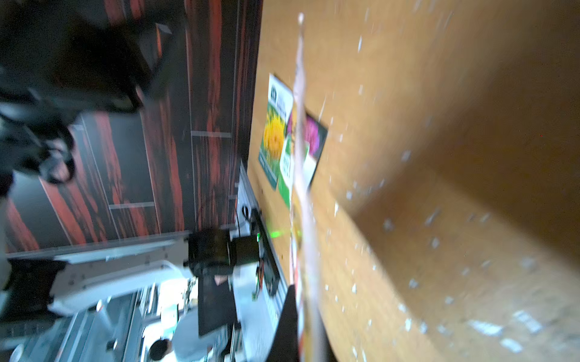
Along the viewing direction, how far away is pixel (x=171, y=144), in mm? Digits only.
581
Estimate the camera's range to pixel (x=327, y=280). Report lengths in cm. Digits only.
24.1
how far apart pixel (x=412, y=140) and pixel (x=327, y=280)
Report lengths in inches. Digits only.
6.9
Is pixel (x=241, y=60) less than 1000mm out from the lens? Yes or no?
yes
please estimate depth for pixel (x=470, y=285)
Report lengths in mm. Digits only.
114
